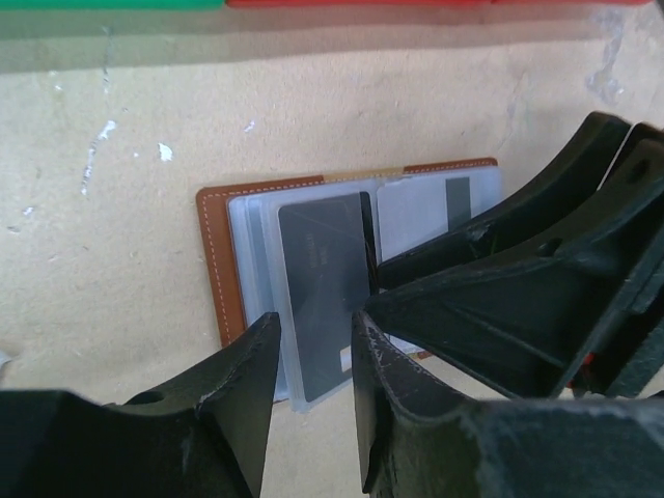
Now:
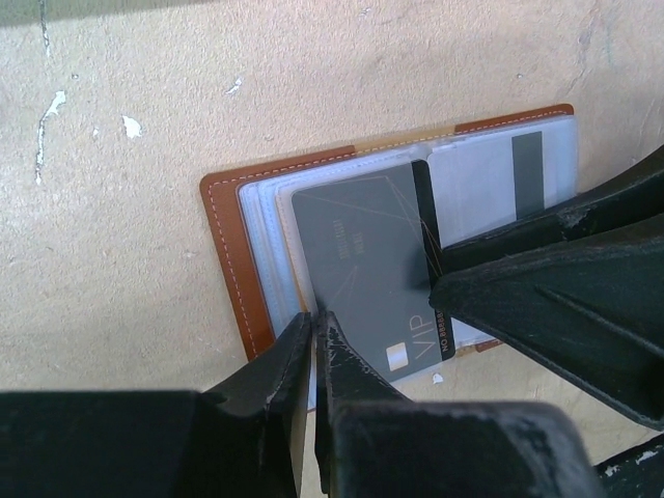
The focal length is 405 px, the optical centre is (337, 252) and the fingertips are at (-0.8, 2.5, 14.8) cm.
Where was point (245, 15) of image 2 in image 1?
[261, 73]
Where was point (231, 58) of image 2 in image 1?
[248, 105]
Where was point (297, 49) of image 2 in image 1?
[299, 102]
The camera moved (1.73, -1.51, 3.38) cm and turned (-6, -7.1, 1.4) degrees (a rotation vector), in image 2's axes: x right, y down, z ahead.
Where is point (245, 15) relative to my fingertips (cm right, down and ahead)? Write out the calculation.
Same point in image 1: (261, 73)
Lens distortion: small
Without the rotation = (261, 73) rotated by (6, 7.1, -1.4) degrees = (304, 25)
Shift in x = 304 − 245 = 59 px
Pixels from centre = 304 − 337 = -33 px
Depth = (focal length × move right − pixels from centre × move ahead) ÷ shift = (405 × 1.73 − (-33) × 3.38) ÷ 59 = (700.65 − (-111.54)) ÷ 59 = 812.19 ÷ 59 = 13.8 cm
Right of the camera = (x − centre x) × depth ÷ focal length = (245 − 337) × 13.8 ÷ 405 = -3.1 cm
Down from the camera = (y − centre y) × depth ÷ focal length = (15 − 252) × 13.8 ÷ 405 = -8.1 cm
Offset = (right, down, depth) − fingertips = (-3.1, -8.1, 13.8) − (-0.8, 2.5, 14.8) = (-2.3, -10.6, -1.0) cm
Between the fingers? no
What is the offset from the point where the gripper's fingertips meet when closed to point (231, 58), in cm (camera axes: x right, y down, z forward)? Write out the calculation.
Same point in image 1: (248, 105)
Lens distortion: small
Without the rotation = (248, 105) rotated by (6, 7.1, -1.4) degrees = (293, 60)
Shift in x = 293 − 231 = 62 px
Pixels from centre = 293 − 337 = -44 px
Depth = (focal length × move right − pixels from centre × move ahead) ÷ shift = (405 × 1.73 − (-44) × 3.38) ÷ 62 = (700.65 − (-148.72)) ÷ 62 = 849.37 ÷ 62 = 13.7 cm
Right of the camera = (x − centre x) × depth ÷ focal length = (231 − 337) × 13.7 ÷ 405 = -3.6 cm
Down from the camera = (y − centre y) × depth ÷ focal length = (58 − 252) × 13.7 ÷ 405 = -6.6 cm
Offset = (right, down, depth) − fingertips = (-3.6, -6.6, 13.7) − (-0.8, 2.5, 14.8) = (-2.8, -9.1, -1.1) cm
Between the fingers? no
